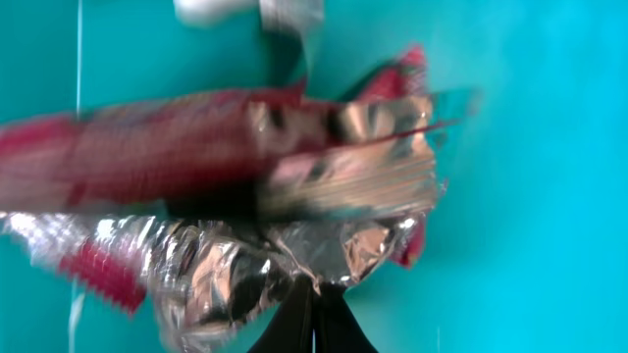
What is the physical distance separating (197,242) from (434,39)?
9.3cm

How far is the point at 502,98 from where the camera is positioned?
0.310 ft

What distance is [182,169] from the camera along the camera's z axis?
0.291 ft

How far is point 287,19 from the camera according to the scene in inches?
3.66

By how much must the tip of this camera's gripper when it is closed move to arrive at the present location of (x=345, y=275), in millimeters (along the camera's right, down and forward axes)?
(11, -4, 3)

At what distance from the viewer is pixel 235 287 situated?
0.10 m

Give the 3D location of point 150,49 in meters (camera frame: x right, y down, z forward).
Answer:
(-0.049, -0.038, 0.095)

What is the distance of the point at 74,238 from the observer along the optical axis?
0.10 metres

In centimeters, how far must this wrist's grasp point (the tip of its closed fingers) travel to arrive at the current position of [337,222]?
2.2

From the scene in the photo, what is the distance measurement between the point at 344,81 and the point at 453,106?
34 mm

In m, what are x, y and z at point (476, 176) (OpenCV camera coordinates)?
(0.050, 0.000, 0.098)

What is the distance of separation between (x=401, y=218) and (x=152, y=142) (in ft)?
0.25

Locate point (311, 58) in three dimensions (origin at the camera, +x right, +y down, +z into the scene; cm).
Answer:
(-0.1, -3.6, 9.5)

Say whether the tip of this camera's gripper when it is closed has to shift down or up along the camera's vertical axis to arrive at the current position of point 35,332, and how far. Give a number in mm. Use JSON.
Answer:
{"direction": "down", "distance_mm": 18}

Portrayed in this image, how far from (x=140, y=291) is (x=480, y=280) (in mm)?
109

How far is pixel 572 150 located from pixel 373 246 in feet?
0.22

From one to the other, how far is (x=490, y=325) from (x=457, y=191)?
48 mm

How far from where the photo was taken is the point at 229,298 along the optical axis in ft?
0.32

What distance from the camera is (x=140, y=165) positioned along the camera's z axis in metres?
0.09

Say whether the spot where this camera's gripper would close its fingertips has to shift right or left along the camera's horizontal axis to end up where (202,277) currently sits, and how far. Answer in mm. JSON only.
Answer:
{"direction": "left", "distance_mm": 33}

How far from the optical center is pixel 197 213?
0.10m

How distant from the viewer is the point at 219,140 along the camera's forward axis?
0.09 metres
